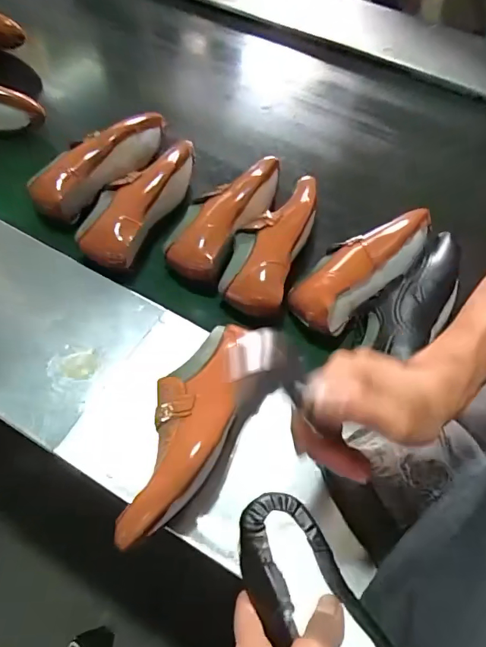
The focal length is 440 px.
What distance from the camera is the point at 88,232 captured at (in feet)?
2.076

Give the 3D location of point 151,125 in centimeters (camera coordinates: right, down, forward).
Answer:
(-15.4, -33.6, 75.2)

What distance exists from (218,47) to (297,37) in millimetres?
181

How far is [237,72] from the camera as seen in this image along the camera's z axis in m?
0.958

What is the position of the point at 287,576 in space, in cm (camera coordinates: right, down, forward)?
(3.7, 20.8, 36.4)

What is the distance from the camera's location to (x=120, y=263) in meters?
0.635

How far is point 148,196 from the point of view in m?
0.657

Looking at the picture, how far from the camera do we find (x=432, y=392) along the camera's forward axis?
324mm

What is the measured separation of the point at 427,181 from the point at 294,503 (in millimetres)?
672

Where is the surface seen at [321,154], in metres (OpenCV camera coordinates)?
(0.150, -0.324, 0.849)

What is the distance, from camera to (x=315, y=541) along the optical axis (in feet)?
1.276

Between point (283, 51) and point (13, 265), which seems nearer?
point (13, 265)

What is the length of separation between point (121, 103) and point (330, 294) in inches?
27.91

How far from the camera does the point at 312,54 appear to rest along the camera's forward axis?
982 millimetres

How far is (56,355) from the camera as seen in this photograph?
1.830 feet

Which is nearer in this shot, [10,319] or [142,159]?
[10,319]

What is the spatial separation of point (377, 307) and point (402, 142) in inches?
17.85

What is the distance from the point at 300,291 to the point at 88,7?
1.015 m

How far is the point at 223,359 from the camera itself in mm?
497

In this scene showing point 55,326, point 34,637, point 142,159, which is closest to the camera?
point 55,326

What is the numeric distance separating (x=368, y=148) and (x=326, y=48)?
29.9cm

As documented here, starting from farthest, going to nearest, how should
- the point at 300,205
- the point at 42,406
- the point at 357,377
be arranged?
the point at 300,205 > the point at 42,406 > the point at 357,377
